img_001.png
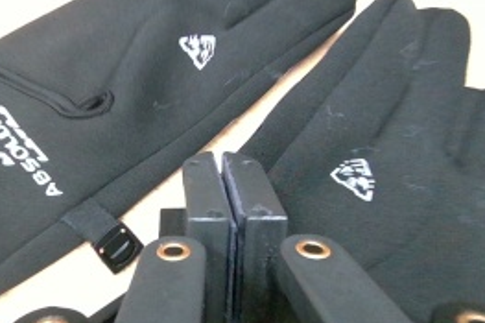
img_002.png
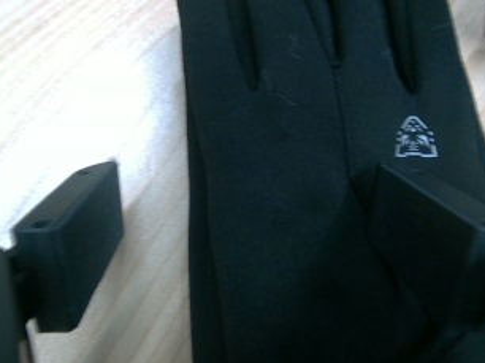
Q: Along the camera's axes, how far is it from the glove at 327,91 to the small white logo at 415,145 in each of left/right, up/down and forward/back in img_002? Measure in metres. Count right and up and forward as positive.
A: [+0.024, -0.018, -0.007]
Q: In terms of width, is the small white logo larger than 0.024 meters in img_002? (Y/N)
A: N
